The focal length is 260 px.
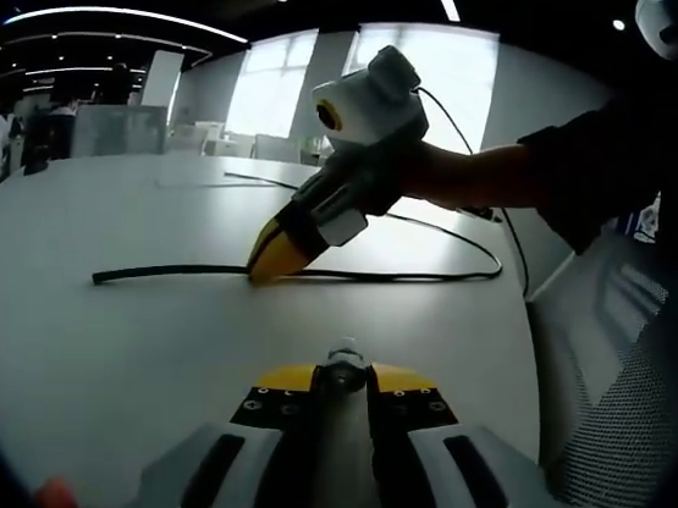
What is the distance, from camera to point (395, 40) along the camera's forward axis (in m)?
2.273

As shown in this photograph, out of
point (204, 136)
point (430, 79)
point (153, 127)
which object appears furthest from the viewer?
point (204, 136)

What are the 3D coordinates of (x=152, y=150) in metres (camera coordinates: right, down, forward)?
(-0.755, -0.409, 0.778)

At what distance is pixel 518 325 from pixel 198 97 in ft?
22.093

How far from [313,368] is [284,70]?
4.488 metres

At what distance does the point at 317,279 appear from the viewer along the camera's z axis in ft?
0.772

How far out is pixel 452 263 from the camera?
0.386 metres

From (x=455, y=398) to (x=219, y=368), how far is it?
13.8 centimetres

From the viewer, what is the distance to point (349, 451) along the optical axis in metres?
0.091

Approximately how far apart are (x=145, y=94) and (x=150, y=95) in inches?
5.59

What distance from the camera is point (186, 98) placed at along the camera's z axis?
485.4cm

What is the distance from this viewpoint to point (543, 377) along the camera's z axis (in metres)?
0.171

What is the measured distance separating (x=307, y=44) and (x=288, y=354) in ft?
14.324

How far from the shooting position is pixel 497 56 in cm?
161.4

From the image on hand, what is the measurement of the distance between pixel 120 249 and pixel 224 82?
567.5cm

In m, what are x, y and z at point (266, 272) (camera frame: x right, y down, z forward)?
(-0.056, 0.015, 0.195)

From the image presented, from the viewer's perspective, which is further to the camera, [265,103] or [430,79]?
[265,103]

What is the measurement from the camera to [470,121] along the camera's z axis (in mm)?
2055

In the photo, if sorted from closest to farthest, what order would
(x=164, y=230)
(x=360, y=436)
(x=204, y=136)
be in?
1. (x=360, y=436)
2. (x=164, y=230)
3. (x=204, y=136)

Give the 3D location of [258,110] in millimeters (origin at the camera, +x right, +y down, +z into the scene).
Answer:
(-1389, -2441, 3778)

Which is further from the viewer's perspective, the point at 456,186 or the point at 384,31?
the point at 384,31

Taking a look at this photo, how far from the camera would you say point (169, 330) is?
0.408ft
